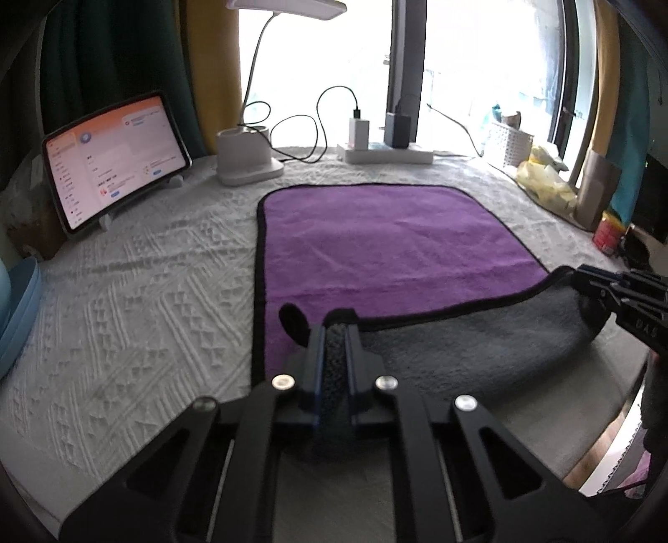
the surface at x=452, y=369 to the surface at x=190, y=359 dist - 15.8 cm
range to the surface at x=469, y=234 - 25.1 cm
more distant: the surface at x=190, y=359 or the surface at x=236, y=407 - the surface at x=190, y=359
depth separation the surface at x=282, y=387 to the surface at x=452, y=369 - 5.1 cm
dist the surface at x=282, y=387 to the surface at x=368, y=220 - 21.6 cm
the surface at x=251, y=327 distance from viewpoint - 16.2 cm
depth reading for the surface at x=368, y=220 - 26.2 cm
